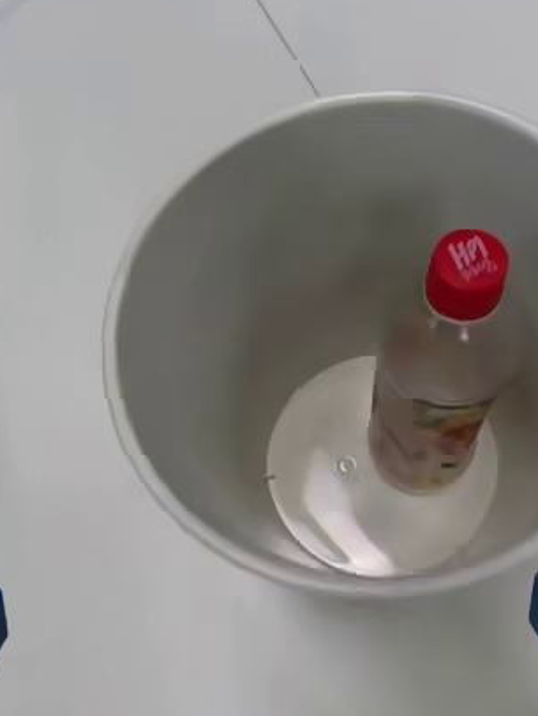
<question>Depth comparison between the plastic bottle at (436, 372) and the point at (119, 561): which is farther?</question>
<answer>point at (119, 561)</answer>
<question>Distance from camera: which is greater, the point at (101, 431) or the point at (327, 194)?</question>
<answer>point at (101, 431)</answer>
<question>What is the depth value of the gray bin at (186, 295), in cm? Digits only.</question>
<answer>32.7</answer>
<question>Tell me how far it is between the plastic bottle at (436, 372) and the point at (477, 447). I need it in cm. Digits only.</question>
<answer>17.0</answer>
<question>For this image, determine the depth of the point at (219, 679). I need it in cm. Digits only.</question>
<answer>42.6</answer>
